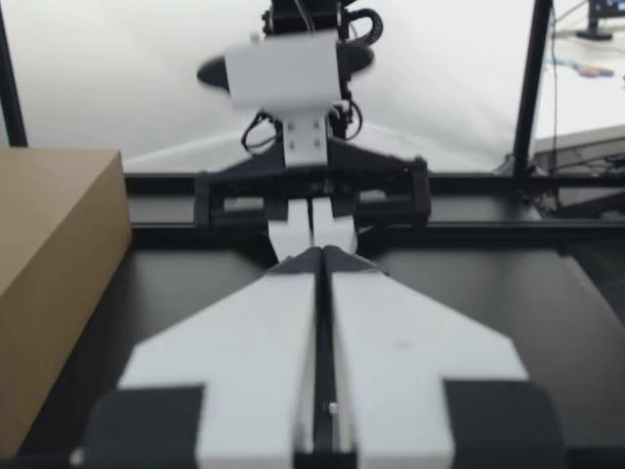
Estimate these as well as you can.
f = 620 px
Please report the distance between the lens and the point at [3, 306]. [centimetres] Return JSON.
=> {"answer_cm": 45.1}
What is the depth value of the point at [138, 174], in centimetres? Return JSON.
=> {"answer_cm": 92.8}
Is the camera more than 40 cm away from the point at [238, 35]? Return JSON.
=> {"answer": true}
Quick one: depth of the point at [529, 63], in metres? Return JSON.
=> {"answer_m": 0.833}
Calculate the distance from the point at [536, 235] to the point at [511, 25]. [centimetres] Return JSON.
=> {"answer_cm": 30.7}
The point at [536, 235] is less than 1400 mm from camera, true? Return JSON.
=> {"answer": true}
